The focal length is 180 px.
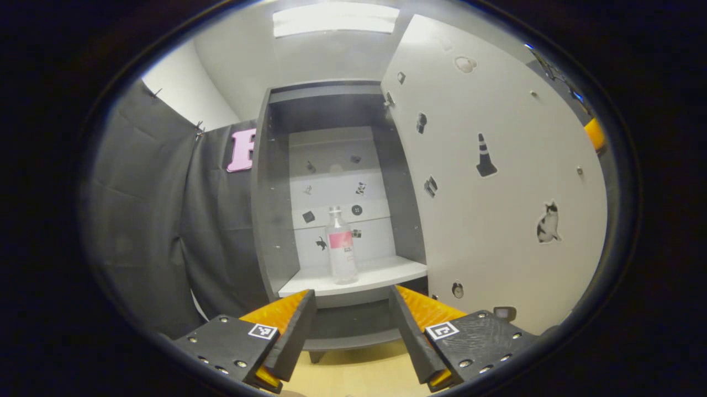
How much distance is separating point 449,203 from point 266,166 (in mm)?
428

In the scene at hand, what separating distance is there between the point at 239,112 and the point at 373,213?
2912mm

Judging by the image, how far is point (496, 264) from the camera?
6.46 inches

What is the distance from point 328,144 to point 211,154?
2.737 feet

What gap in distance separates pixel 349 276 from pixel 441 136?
0.383 metres

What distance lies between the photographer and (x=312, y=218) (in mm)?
660

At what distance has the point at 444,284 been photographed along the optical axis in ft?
0.944

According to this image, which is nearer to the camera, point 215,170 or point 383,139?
point 383,139

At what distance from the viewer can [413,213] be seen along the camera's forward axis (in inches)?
18.28

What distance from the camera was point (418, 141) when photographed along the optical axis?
1.102 feet

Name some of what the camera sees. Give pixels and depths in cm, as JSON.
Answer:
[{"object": "upright bottle", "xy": [341, 247], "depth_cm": 38.3}, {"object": "cabinet shelf", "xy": [381, 274], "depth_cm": 42.5}]

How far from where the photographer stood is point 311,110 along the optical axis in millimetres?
545

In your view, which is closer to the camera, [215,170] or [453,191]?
[453,191]

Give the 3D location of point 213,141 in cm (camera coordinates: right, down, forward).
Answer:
(-97.2, -47.5, 88.4)

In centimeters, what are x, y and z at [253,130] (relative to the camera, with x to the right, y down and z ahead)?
(-65.8, -53.3, 95.2)

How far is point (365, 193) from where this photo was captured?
0.694 meters

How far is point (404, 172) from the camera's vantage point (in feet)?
1.593

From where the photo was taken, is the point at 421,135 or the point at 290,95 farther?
the point at 290,95
